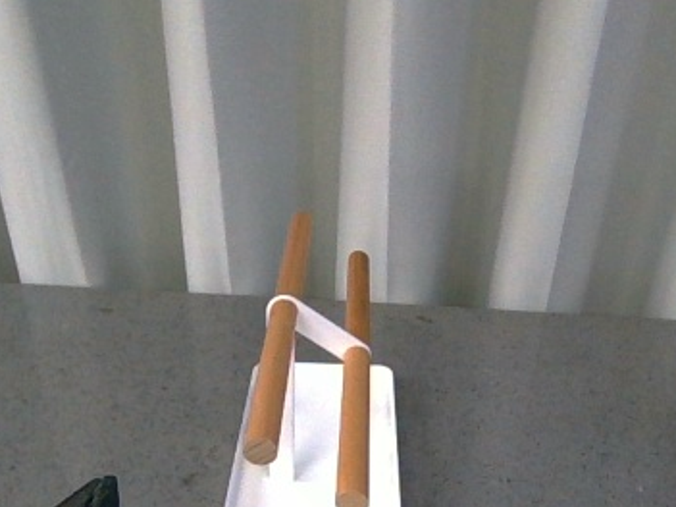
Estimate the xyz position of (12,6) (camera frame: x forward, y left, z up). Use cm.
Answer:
(61.0, 24.5, 18.4)

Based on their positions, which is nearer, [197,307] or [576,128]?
[576,128]

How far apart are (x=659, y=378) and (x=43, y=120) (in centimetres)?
55.0

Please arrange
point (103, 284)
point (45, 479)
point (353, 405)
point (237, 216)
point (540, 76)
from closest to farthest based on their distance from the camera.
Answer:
point (353, 405)
point (45, 479)
point (540, 76)
point (237, 216)
point (103, 284)

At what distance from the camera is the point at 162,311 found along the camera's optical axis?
0.699 metres

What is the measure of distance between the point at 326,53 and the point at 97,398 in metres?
0.324

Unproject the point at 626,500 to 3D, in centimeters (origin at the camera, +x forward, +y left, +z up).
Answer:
(47.9, -18.8, -16.0)

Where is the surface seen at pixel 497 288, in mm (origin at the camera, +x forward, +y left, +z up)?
(712, -148, -33)

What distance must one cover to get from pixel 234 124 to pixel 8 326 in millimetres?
261

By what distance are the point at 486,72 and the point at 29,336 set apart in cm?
43.8

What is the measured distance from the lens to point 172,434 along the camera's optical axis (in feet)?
1.742

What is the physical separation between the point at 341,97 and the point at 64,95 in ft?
0.748

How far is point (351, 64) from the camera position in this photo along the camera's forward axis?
2.054 ft

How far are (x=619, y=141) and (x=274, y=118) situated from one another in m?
0.287

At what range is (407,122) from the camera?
0.633 metres

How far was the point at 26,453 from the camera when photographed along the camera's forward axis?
0.508 meters

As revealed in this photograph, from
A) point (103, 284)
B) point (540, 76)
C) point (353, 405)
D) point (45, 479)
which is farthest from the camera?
point (103, 284)

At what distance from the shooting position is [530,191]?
0.656 meters

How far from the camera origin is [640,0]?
59.0cm

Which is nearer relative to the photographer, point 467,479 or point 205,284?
point 467,479

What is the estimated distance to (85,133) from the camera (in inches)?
26.75

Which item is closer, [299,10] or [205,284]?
[299,10]

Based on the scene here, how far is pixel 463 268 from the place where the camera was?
725mm
